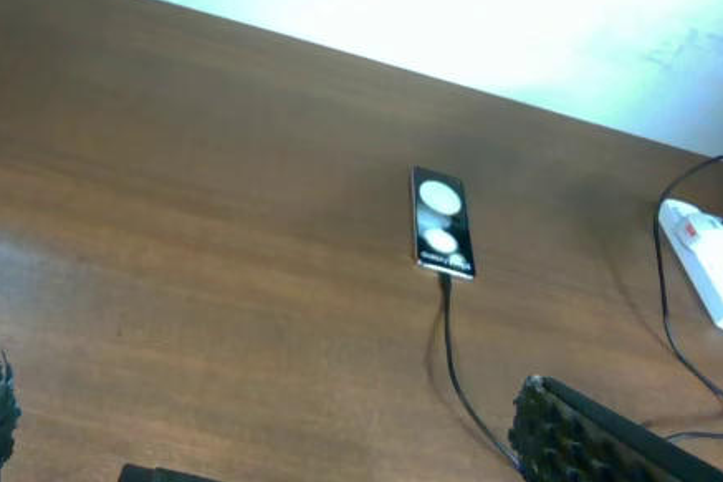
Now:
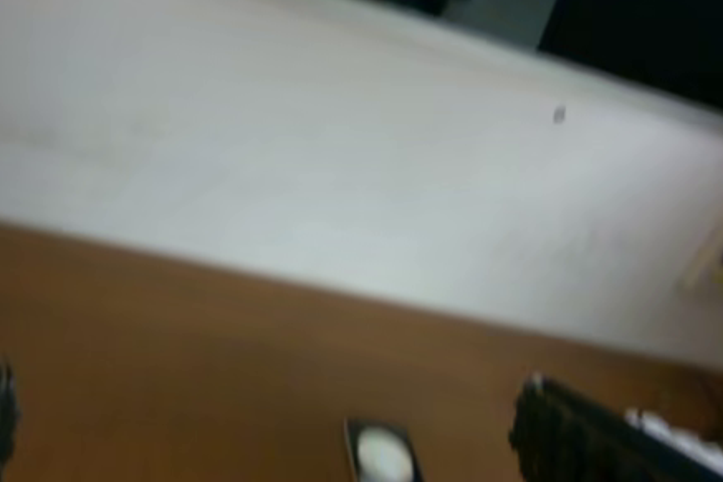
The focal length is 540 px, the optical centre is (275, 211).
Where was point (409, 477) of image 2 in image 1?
[457, 210]
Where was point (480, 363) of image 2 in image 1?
[544, 146]
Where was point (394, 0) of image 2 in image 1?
out of view
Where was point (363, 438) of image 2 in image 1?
[425, 181]
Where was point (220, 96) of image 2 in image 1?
out of view
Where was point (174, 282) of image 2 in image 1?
[283, 52]
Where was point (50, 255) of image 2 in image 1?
[183, 21]
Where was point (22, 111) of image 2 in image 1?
out of view
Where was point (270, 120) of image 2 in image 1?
out of view
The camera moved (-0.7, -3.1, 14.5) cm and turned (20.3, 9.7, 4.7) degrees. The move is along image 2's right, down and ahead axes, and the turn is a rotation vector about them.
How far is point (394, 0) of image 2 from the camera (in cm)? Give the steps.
Same point in image 1: out of view, so can't triangulate
Depth by eye ≈ 67.4 cm
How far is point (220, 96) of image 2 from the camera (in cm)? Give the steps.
Same point in image 1: out of view, so can't triangulate
Depth by eye ≈ 66.1 cm
